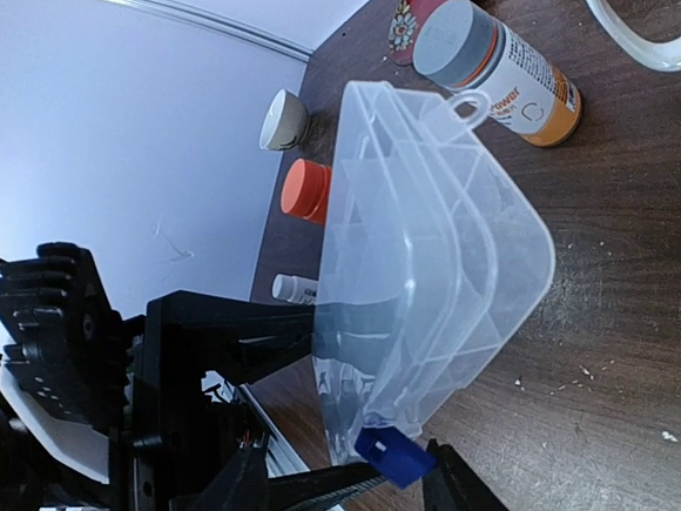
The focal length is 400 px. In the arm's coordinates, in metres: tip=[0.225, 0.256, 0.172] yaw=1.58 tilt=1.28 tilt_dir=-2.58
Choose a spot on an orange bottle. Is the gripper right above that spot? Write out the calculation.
Orange bottle: at (304, 199)
Going straight down, the gripper lands at: (611, 432)
Offset right in the picture ≈ -0.152 m
Offset up in the picture ≈ 0.212 m
Picture right, in the arm's axes = (cos(yaw), sin(yaw)) = (cos(1.58), sin(1.58)) = (-0.009, 1.000)
Picture up, in the arm's axes = (-sin(yaw), cos(yaw)) = (-1.000, -0.009)
Move = offset right × picture right + offset up × picture up = -0.152 × (-0.009, 1.000) + 0.212 × (-1.000, -0.009) = (-0.211, -0.154) m
New position = tip + move = (0.225, 0.256) + (-0.211, -0.154) = (0.014, 0.102) m
Length of the move = √((-0.211)² + (-0.154)²) = 0.261 m
Lined up (within 0.02 m)? 0.261 ≥ 0.02, so no
